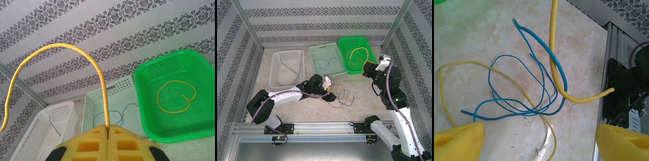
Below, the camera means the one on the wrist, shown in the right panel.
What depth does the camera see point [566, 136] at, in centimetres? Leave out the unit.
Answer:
23.5
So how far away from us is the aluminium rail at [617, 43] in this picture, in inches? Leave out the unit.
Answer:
18.3
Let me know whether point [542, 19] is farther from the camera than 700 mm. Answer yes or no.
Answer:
no
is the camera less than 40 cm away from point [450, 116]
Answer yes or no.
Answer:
yes
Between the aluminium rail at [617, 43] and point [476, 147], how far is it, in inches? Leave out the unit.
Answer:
20.7
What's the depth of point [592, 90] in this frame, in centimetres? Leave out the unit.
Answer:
31.3
